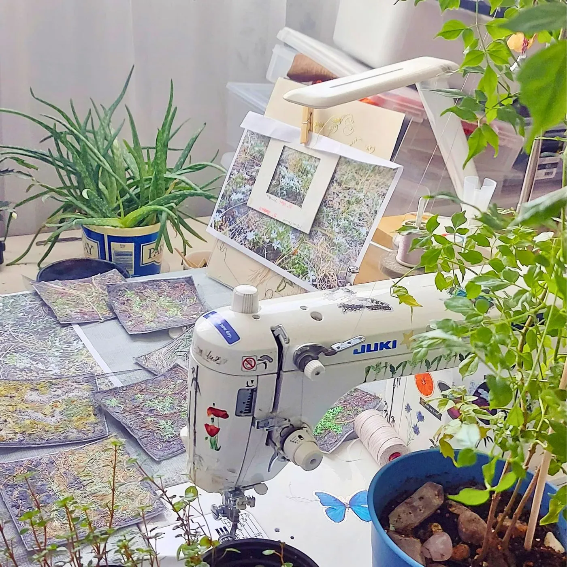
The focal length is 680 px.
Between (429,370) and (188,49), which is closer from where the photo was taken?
(429,370)

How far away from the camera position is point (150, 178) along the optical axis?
1.30 m

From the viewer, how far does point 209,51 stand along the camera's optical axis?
1.65 m

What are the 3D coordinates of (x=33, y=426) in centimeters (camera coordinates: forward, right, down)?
(82, -30, 17)

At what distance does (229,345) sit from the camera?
1.86ft

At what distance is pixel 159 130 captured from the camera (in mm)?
1291

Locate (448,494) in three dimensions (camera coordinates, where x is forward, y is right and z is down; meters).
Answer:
(0.60, 0.15, 0.19)

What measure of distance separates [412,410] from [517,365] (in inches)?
13.7

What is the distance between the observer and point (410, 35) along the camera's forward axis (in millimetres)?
1095

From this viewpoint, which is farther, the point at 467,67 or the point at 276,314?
the point at 276,314

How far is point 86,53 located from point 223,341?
1.17 m

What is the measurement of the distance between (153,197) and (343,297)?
74 centimetres

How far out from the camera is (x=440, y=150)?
0.97m

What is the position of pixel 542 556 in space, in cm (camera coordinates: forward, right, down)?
(53, 20, 21)

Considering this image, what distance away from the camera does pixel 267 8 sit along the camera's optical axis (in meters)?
1.65

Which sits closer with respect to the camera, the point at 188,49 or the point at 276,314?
the point at 276,314

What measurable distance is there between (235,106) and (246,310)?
1.16 metres

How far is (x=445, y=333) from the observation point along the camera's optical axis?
415 mm

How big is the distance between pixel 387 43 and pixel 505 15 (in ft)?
2.31

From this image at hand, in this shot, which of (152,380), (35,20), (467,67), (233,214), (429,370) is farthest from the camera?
(35,20)

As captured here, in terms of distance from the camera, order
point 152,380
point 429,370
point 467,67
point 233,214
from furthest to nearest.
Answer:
point 233,214, point 152,380, point 429,370, point 467,67

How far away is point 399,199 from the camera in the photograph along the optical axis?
1056 millimetres

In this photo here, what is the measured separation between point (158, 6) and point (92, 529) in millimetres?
1328
